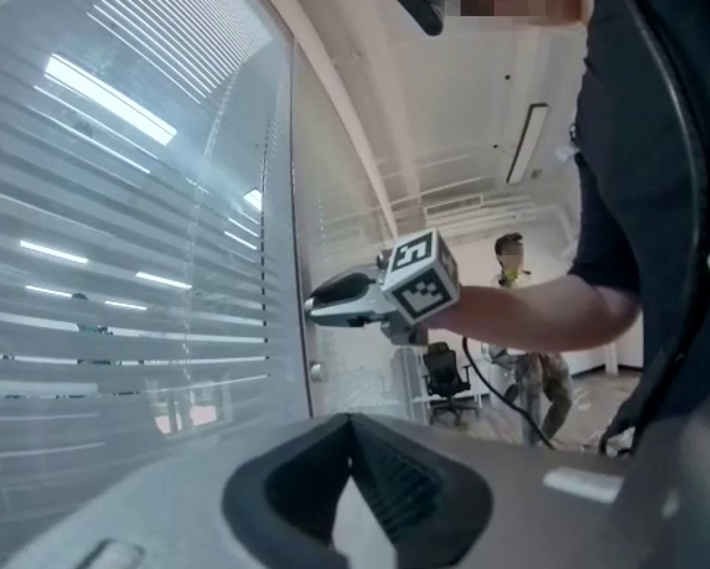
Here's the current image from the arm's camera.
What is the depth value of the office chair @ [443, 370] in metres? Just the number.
2.750
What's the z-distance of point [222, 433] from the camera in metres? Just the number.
0.160
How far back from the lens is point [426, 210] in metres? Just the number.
3.355
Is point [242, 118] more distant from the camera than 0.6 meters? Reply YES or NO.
NO
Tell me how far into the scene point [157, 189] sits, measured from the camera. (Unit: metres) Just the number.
0.159
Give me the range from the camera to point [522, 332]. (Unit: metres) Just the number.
0.245
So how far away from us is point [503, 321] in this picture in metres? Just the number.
0.250
